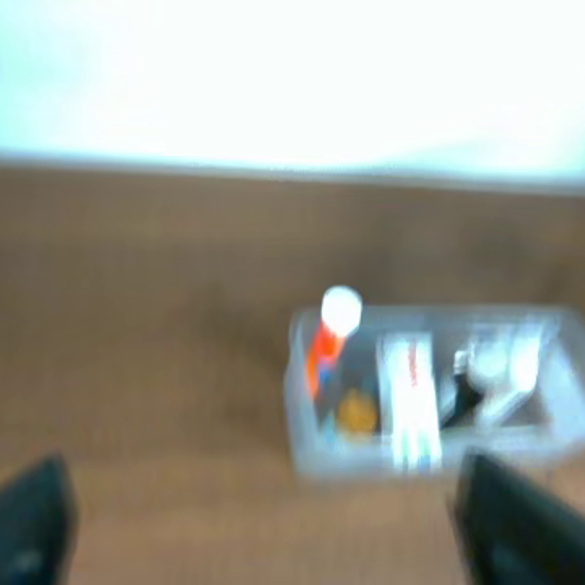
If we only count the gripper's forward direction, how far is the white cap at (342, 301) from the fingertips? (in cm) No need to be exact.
About 34cm.
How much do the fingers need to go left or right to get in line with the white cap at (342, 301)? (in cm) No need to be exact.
Right 6cm.
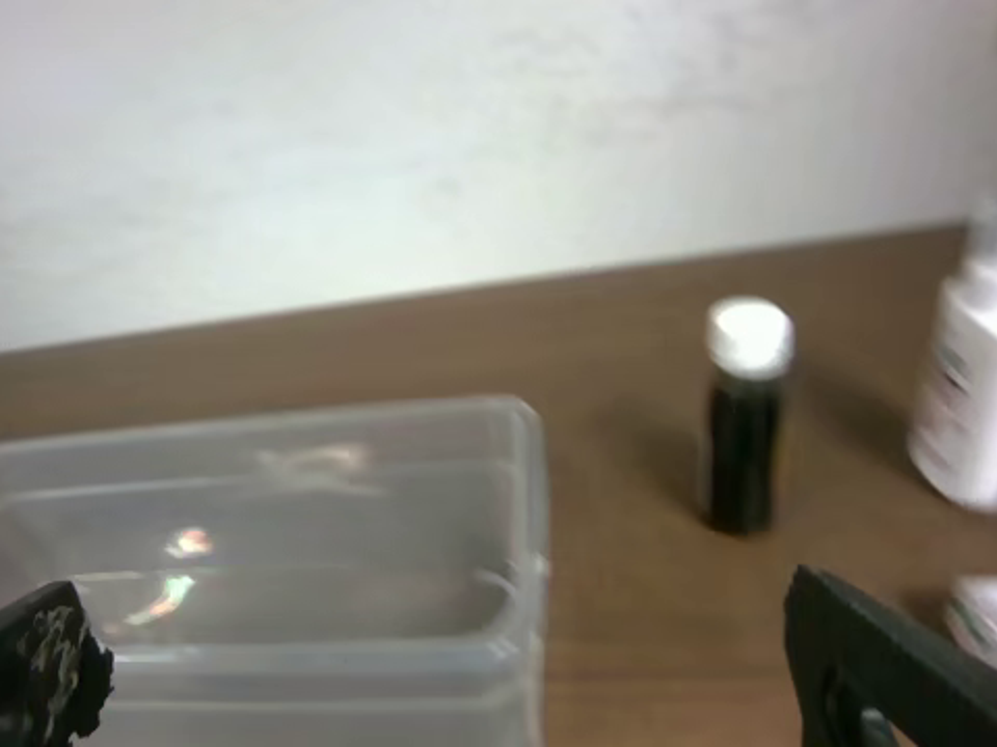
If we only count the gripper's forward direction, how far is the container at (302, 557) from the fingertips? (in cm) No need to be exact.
About 22cm.
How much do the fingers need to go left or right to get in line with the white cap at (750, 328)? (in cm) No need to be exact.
Right 14cm.
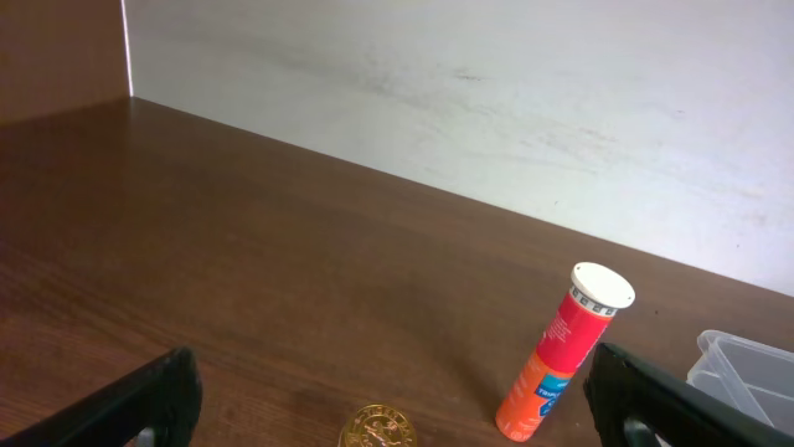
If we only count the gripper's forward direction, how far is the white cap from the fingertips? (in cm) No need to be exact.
About 11cm.
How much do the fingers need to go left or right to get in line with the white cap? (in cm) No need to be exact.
Right 11cm.
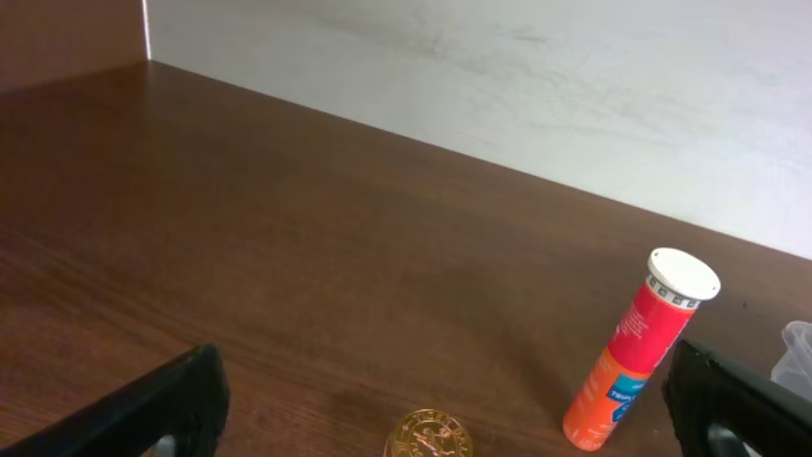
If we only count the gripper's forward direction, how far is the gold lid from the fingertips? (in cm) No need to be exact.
About 11cm.
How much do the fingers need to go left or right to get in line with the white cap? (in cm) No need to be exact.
Right 11cm.
